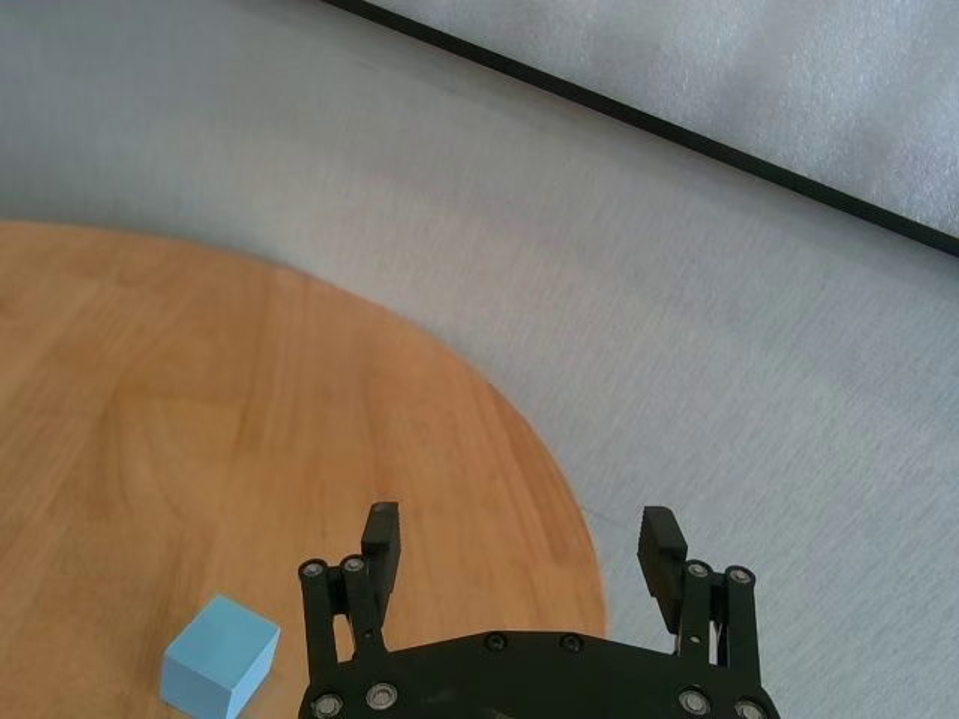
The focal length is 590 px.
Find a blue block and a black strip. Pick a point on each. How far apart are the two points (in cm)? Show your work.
Blue block: at (218, 662), depth ~ 21.8 cm
Black strip: at (495, 60), depth ~ 44.8 cm
Gap in the image plane ~ 35.9 cm
Depth gap = 44.8 - 21.8 = 23.0 cm
Total distance = sqrt(gap in the image plane**2 + depth gap**2) = sqrt(35.9**2 + 23.0**2) = 42.6 cm
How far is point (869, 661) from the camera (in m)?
0.59
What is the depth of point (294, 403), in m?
0.41
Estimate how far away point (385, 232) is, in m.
0.56
